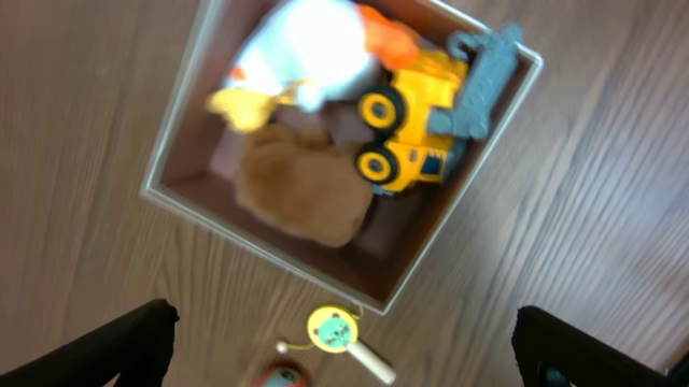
What is the remaining forward travel for the fingers to reach the yellow toy truck at pixel (410, 156), in centimetres?
~15.3 cm
Where is the yellow toy truck at pixel (410, 156) left-right relative to the gripper fingers, and how far, in centimetres?
right: 4.4 cm
